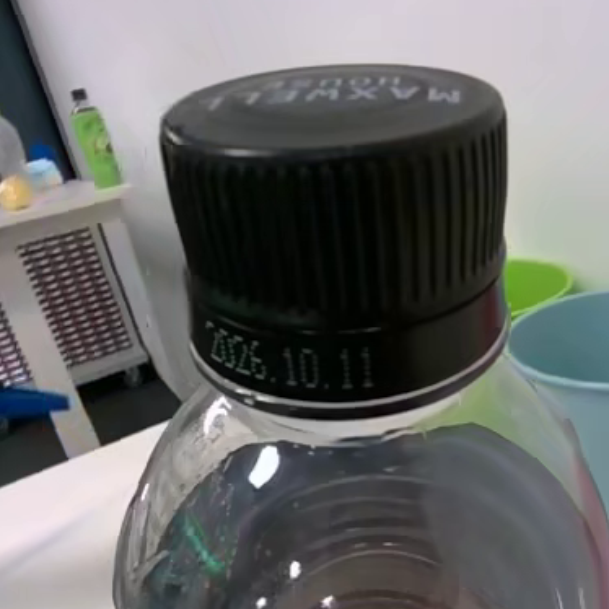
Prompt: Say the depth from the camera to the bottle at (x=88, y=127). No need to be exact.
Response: Its depth is about 1.3 meters.

